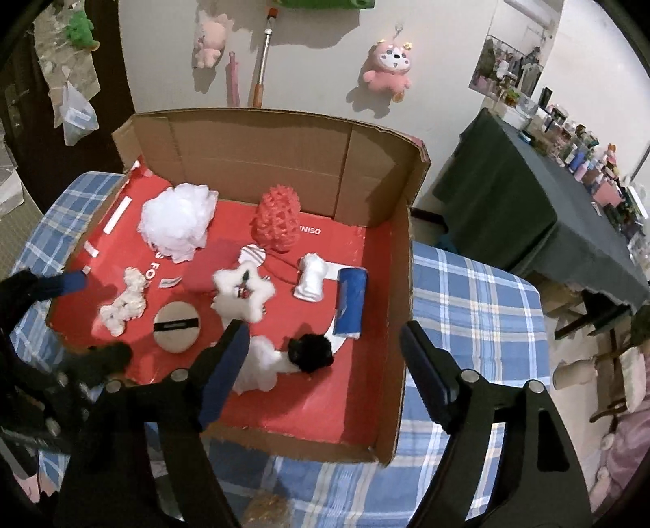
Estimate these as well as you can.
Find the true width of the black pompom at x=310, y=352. The black pompom at x=310, y=352 measures 37 millimetres across.
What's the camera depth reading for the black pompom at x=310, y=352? The camera sees the black pompom at x=310, y=352 at a depth of 200 millimetres.
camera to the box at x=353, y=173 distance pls The depth of the box at x=353, y=173 is 255 millimetres.
